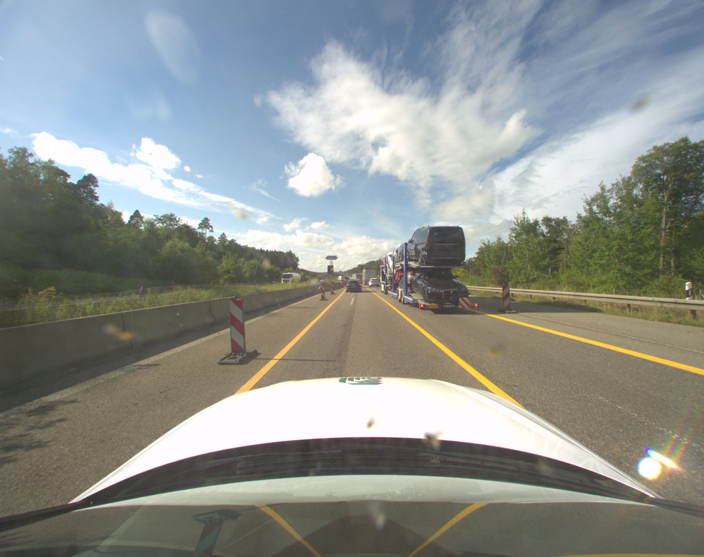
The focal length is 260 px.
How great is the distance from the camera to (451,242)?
11293 mm

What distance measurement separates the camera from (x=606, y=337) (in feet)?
21.4

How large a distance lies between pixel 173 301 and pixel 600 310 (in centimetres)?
1635

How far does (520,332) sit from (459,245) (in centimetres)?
498

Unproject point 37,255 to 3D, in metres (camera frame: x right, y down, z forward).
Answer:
(-36.25, -2.38, 29.94)

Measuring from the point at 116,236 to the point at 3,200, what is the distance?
1525 cm

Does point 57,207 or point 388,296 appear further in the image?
point 57,207

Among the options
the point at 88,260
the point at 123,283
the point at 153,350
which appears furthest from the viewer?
the point at 88,260

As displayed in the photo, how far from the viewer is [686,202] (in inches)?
1806

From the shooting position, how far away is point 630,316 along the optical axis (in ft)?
32.0

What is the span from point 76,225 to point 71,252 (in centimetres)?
593

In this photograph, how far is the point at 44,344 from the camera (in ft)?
14.9

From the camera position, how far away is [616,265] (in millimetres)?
22367

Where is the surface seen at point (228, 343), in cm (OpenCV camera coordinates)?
(-257, 130, 526)

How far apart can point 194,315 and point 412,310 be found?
891cm

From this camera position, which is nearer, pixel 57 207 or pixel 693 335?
pixel 693 335

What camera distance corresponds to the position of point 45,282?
24294 mm

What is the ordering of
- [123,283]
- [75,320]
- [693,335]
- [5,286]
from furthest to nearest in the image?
1. [123,283]
2. [5,286]
3. [693,335]
4. [75,320]

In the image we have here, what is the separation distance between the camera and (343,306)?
14695 mm

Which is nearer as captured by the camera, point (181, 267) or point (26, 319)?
point (26, 319)

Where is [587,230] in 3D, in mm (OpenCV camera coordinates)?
(21084, -4158, 24125)

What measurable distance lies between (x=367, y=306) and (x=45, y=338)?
39.2 feet

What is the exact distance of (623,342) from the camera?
5939mm
